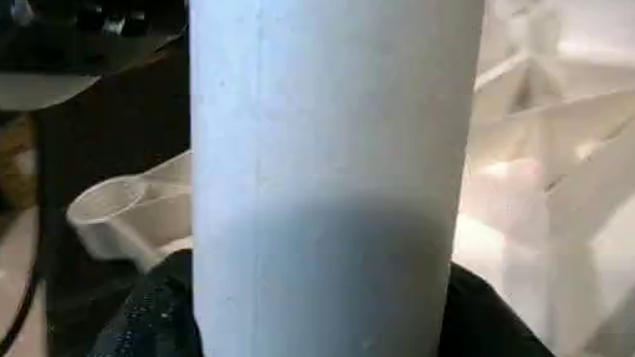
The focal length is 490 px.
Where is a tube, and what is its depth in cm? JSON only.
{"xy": [336, 24], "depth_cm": 5.8}
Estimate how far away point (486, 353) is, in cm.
7.3
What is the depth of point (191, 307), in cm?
8.2
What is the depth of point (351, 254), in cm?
6.5
